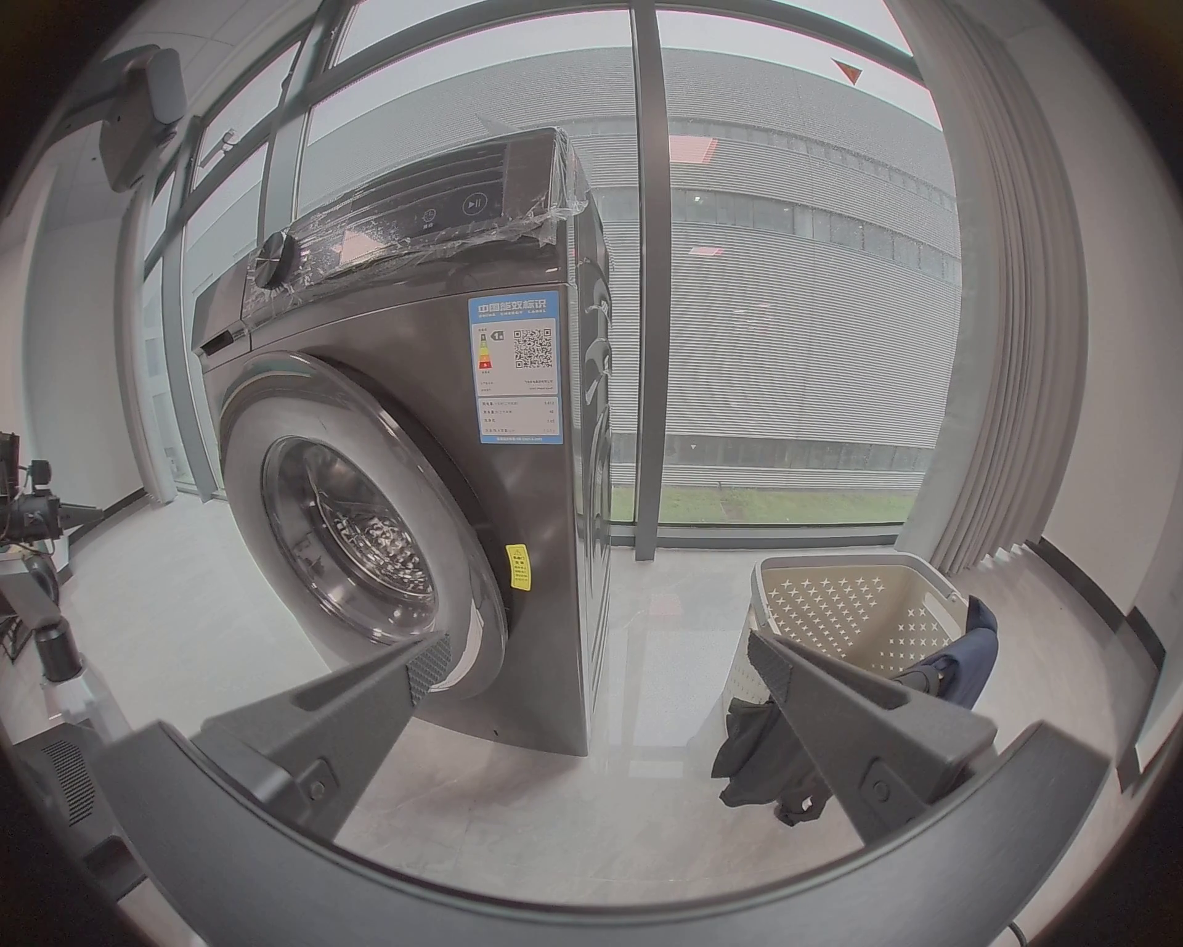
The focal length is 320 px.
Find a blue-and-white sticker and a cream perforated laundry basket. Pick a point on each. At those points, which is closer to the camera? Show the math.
Blue-and-white sticker: at (515, 327), depth: about 20.5 cm
Cream perforated laundry basket: at (877, 610), depth: about 48.0 cm
Compare the depths: 20.5 < 48.0
Closer to the camera: blue-and-white sticker
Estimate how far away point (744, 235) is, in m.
0.756
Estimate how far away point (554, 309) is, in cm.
19.8
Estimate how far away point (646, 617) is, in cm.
80.2
